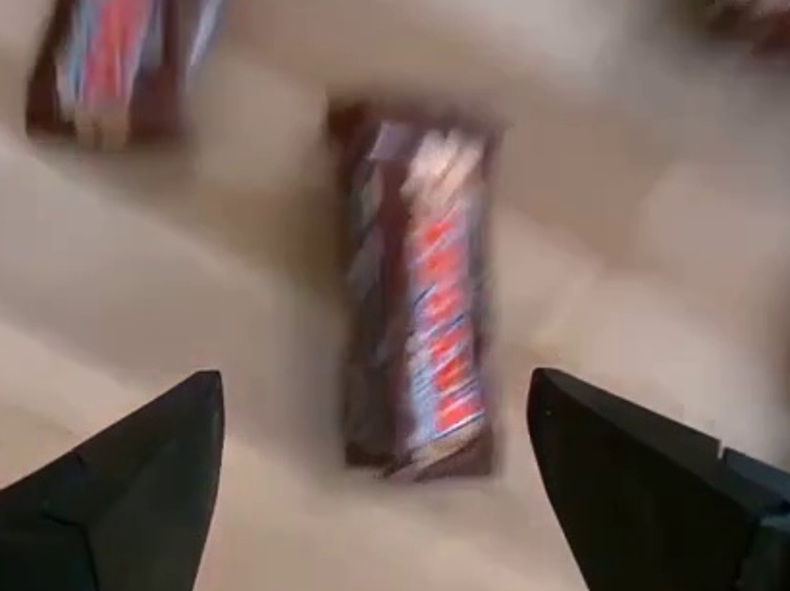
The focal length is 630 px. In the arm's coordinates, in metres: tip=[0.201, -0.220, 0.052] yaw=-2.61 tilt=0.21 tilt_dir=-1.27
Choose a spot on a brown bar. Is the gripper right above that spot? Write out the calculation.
Brown bar: pixel (415, 318)
Where the gripper would land: (360, 335)
Gap right in the image: about 0.012 m
Gap up in the image: about 0.005 m
Image right, in the arm's axes = (cos(yaw), sin(yaw)) = (cos(-2.61), sin(-2.61)) = (-0.862, -0.507)
Image up, in the arm's axes = (-sin(yaw), cos(yaw)) = (0.507, -0.862)
Move = gap right * image right + gap up * image up = 0.012 * (-0.862, -0.507) + 0.005 * (0.507, -0.862) = (-0.008, -0.010) m
Goal = tip + move = (0.201, -0.220) + (-0.008, -0.010) = (0.193, -0.230) m
Length of the move = sqrt((-0.008)^2 + (-0.010)^2) = 0.013 m
Lined up (within 0.02 m)? 0.013 < 0.02, so yes
